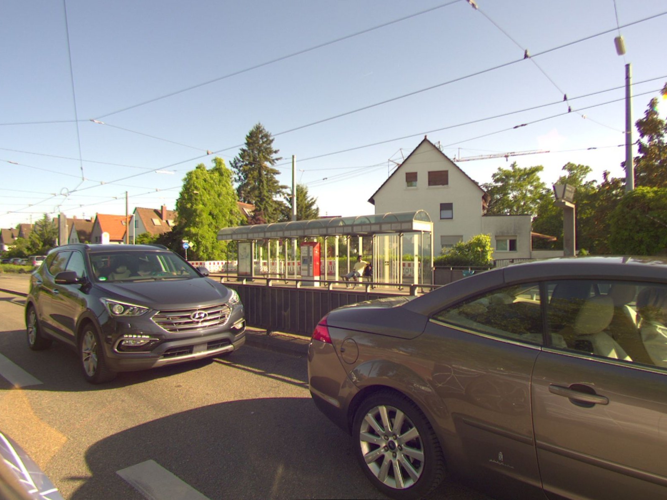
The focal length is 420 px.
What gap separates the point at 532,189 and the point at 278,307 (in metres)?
56.2

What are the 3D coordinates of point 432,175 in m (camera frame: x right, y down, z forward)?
(8.67, -6.30, 35.97)

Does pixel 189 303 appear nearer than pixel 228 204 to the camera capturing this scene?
Yes

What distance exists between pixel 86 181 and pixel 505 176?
4796 cm

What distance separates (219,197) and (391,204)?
70.6 ft

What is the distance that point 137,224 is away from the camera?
237ft

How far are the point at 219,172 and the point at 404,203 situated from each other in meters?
24.3

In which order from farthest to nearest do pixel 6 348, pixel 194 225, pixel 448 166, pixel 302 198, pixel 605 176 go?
pixel 302 198 > pixel 194 225 > pixel 448 166 > pixel 605 176 > pixel 6 348

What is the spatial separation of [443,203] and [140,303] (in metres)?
33.2

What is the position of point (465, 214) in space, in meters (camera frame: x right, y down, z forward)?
(11.19, -2.92, 35.01)

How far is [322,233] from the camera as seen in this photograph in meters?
17.5

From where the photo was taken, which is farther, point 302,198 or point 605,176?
point 302,198

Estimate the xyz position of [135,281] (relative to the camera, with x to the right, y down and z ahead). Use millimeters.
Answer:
(-2579, 393, 5510)

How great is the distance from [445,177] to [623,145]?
1671 cm

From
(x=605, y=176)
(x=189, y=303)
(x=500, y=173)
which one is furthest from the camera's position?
(x=500, y=173)

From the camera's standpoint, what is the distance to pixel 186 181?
45770 mm

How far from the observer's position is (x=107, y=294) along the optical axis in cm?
486

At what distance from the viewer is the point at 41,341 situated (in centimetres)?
662

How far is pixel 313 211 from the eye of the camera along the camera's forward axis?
6680cm

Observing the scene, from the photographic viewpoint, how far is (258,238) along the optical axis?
20369mm

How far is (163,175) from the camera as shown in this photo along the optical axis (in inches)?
1449

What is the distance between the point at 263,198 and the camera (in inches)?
2210

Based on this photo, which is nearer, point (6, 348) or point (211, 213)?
point (6, 348)
